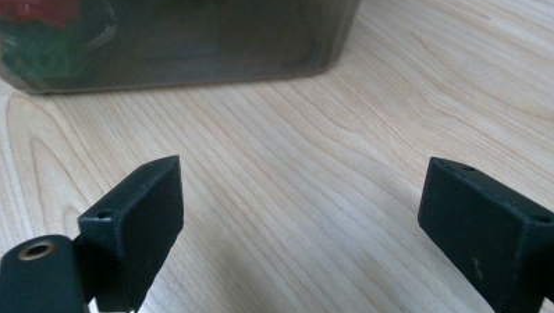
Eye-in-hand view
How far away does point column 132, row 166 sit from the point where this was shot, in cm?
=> 14.3 centimeters
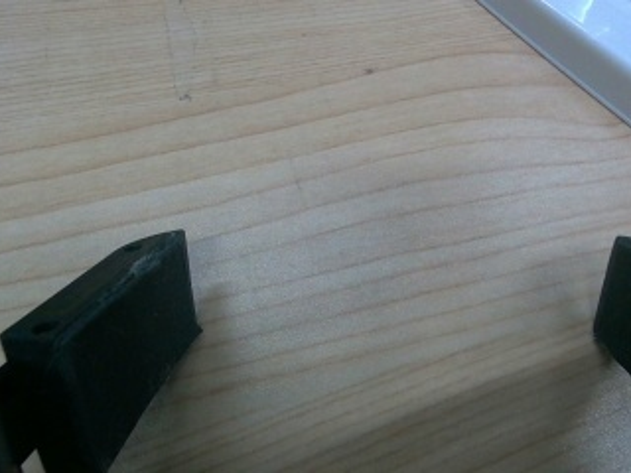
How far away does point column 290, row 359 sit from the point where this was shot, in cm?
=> 9.4 centimeters
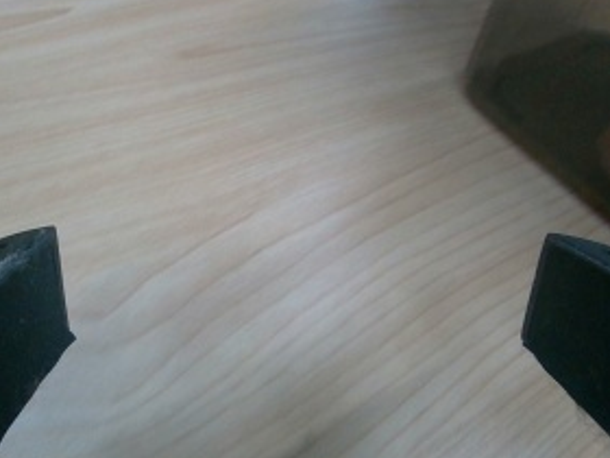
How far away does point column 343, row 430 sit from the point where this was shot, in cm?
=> 12.7 centimeters
